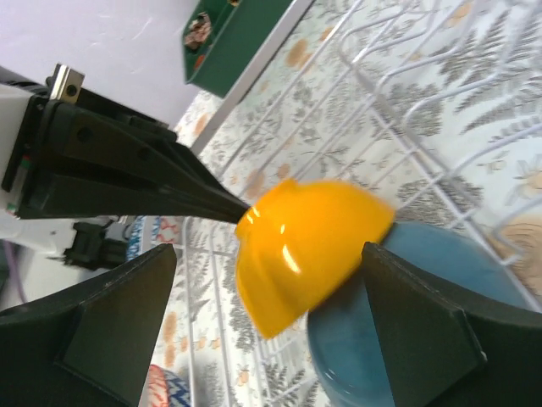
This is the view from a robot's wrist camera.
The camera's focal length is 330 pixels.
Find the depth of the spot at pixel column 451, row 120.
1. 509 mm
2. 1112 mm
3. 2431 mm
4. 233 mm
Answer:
4. 233 mm
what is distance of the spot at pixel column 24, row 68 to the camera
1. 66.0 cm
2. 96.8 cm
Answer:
1. 66.0 cm
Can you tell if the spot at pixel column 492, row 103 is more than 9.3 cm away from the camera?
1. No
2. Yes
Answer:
2. Yes
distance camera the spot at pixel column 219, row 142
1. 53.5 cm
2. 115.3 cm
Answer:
1. 53.5 cm
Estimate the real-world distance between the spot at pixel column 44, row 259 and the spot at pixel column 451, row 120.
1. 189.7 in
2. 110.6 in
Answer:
2. 110.6 in
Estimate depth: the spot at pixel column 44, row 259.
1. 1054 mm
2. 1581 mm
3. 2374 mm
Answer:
3. 2374 mm
